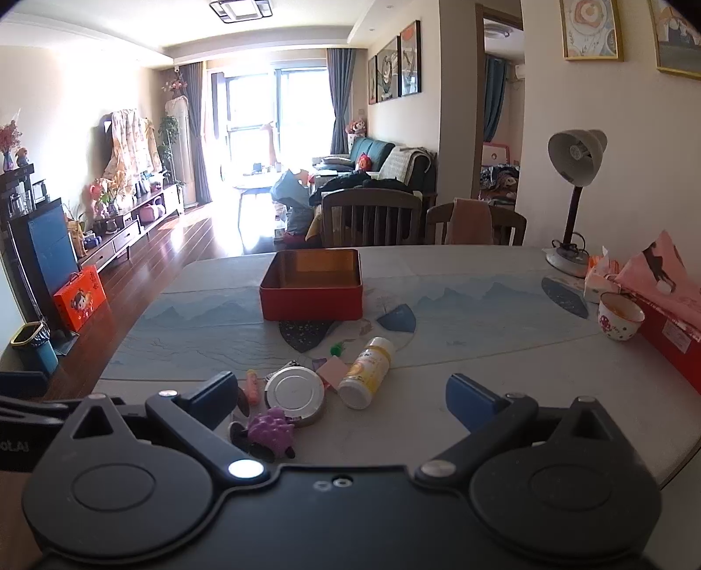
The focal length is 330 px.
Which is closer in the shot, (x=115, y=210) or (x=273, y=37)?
(x=115, y=210)

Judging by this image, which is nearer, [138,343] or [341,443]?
[341,443]

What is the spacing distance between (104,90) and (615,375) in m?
4.339

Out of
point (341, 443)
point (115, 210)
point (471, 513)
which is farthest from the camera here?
point (115, 210)

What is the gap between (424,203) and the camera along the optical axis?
2199 millimetres

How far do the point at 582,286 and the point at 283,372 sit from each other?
2.425 ft

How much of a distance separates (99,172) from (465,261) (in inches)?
139.14

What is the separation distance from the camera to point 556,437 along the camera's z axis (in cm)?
6.1

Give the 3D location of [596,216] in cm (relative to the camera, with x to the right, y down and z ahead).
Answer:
(83.4, -27.5, 82.1)

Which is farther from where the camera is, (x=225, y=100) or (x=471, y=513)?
(x=225, y=100)

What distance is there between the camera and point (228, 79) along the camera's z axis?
13.290 ft

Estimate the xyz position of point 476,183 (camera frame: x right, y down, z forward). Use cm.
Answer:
(99.4, -87.5, 222.9)

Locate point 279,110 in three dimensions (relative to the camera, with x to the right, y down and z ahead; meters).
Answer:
(-0.989, -2.853, 4.284)

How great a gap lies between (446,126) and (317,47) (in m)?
3.074

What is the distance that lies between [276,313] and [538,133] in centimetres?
125.1

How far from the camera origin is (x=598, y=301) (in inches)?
23.02

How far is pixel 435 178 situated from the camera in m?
2.201

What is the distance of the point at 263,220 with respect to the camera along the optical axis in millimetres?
3509

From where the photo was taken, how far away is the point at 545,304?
0.608 meters

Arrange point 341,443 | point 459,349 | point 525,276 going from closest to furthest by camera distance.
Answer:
point 341,443, point 459,349, point 525,276

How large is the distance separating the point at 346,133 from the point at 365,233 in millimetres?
3735

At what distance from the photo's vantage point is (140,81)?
2.909m

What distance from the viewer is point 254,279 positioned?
71.3 cm
